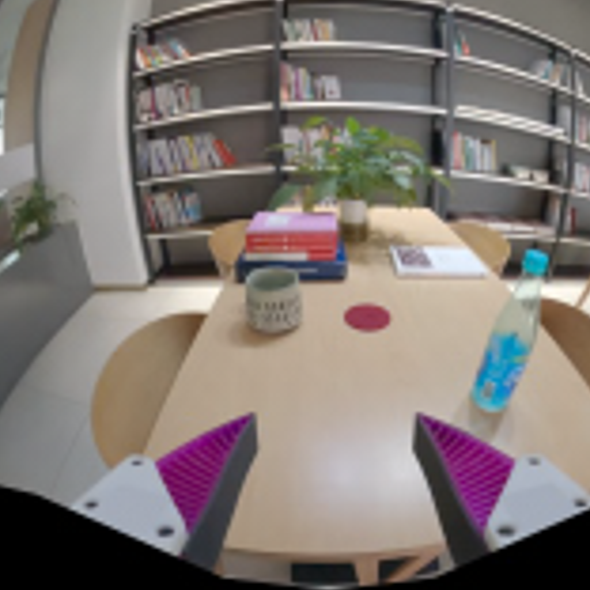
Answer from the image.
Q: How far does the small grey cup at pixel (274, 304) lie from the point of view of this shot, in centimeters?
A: 55.2 centimeters
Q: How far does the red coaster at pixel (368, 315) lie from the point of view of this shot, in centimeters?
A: 61.1 centimeters
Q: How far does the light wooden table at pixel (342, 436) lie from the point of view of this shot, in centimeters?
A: 38.1 centimeters
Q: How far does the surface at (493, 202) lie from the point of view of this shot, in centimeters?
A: 222.3 centimeters
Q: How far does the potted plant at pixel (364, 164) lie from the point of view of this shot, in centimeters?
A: 78.6 centimeters
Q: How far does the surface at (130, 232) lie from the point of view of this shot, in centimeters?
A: 221.8 centimeters
